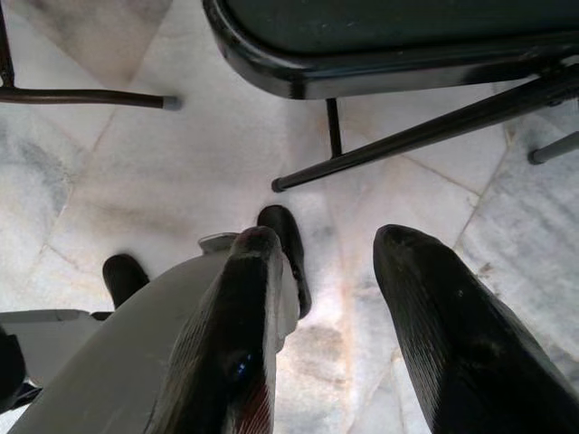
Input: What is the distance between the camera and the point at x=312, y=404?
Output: 0.653 meters or so.
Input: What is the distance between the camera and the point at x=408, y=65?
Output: 0.212 meters or so.
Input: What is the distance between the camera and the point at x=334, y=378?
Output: 0.650 meters or so.
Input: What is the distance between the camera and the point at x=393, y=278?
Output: 0.087 meters or so.
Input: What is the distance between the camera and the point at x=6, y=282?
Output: 0.687 meters or so.
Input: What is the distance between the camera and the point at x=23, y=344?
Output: 0.361 meters or so.
